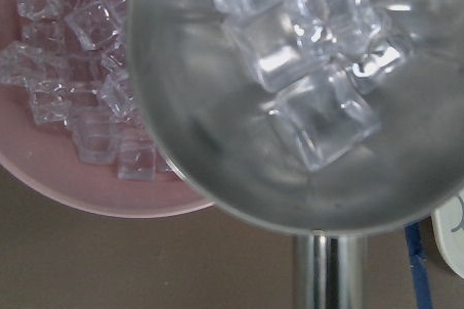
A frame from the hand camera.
Swinging the camera left or right would put the ice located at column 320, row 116 farther from the centre of view. Which is it?
Left.

Does a rightward nudge carry the ice toward the centre or away from the centre of the image?
Away from the centre.

